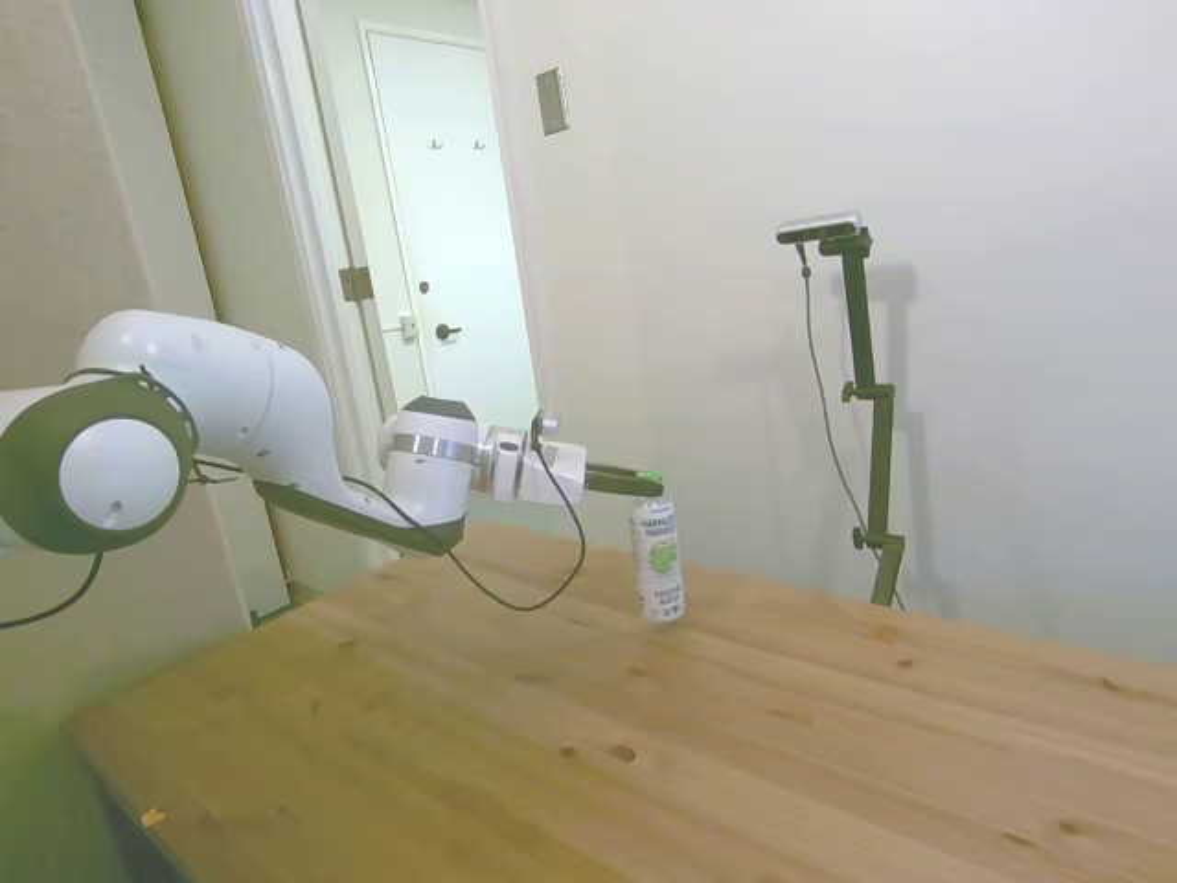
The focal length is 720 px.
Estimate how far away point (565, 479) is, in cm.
82.2
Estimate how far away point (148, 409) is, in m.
0.48
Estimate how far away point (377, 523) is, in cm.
73.1
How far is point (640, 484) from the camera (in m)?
0.90
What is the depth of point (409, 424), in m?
0.80
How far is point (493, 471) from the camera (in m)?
0.88
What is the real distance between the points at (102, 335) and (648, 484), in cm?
58.5
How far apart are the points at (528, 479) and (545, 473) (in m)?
0.02
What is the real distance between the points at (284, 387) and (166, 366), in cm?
9.2
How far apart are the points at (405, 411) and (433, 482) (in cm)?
8.9
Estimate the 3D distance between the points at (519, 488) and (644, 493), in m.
0.16
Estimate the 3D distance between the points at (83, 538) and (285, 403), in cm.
19.6
